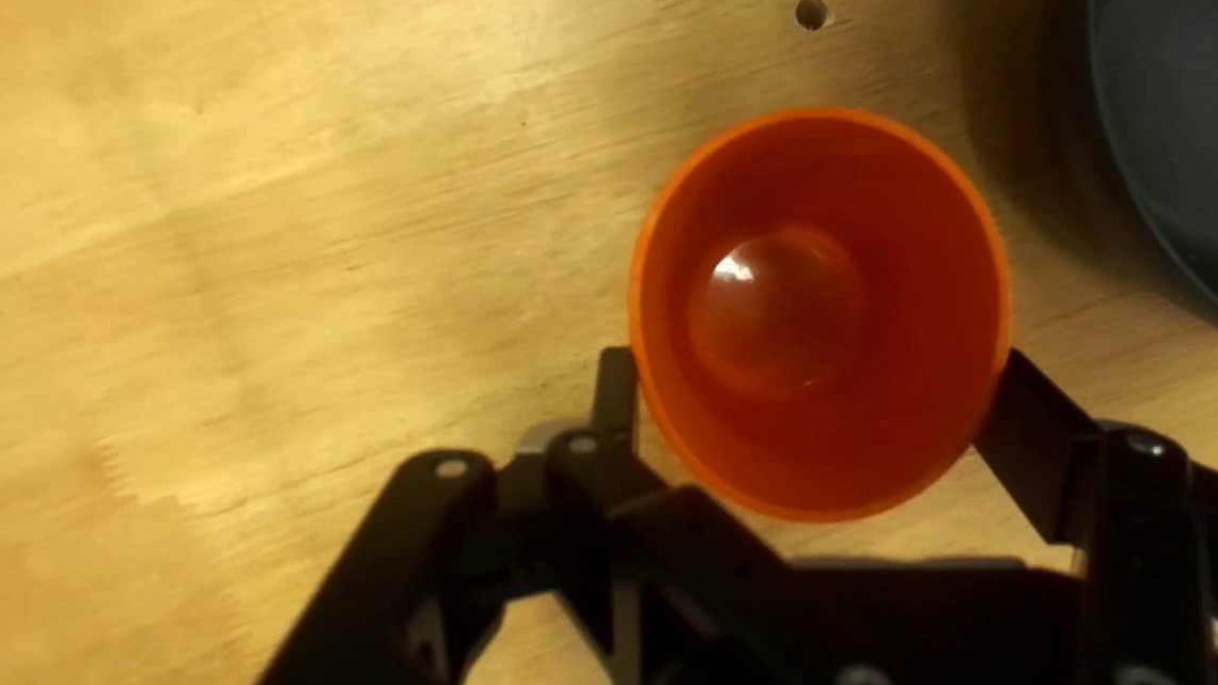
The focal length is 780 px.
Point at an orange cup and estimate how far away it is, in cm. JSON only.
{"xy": [820, 312], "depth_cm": 22.4}
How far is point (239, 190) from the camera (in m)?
0.24
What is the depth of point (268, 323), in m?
0.24
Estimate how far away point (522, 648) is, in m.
0.25
